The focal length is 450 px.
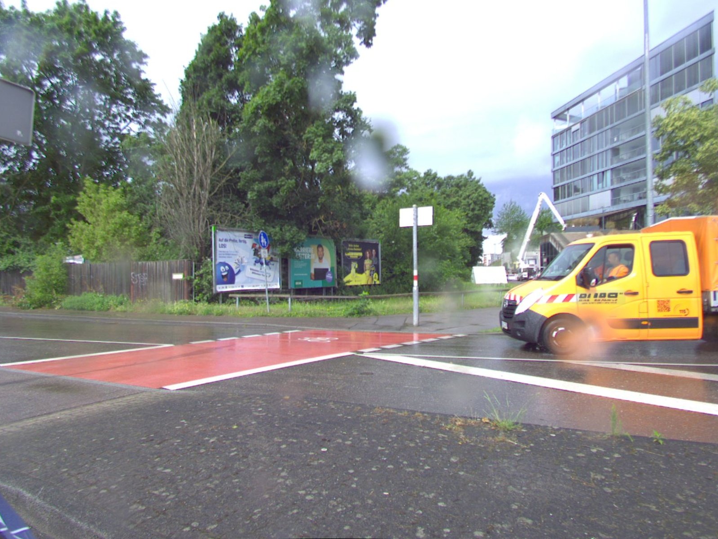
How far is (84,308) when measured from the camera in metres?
18.8

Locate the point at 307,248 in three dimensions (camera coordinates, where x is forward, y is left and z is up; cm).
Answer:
(2267, 263, 103)

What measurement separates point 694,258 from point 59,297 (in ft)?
75.0

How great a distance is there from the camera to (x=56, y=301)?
2025 cm

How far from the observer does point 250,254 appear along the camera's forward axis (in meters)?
19.5

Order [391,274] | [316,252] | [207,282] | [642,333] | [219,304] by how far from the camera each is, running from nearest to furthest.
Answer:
[642,333], [219,304], [207,282], [316,252], [391,274]

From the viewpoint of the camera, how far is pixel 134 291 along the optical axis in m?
18.7

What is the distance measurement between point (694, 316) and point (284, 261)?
18060mm

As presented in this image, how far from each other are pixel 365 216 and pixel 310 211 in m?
4.75

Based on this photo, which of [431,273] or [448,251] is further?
[448,251]

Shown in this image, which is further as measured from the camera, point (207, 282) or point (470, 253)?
point (470, 253)

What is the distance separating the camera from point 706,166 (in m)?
16.0

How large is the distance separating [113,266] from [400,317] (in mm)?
13018

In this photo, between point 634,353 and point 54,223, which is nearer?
point 634,353

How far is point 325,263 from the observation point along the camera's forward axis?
23.8m

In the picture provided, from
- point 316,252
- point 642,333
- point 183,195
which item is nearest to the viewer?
point 642,333

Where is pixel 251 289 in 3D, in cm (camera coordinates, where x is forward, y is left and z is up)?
(1949, 475, -84)

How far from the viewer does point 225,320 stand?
14928 millimetres

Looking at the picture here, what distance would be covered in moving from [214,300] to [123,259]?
5.78 metres

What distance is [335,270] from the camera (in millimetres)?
24582

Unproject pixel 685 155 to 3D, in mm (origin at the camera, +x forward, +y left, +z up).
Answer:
(17059, -11995, 4094)

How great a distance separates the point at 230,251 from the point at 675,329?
15274mm

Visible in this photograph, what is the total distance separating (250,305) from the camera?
18956 millimetres
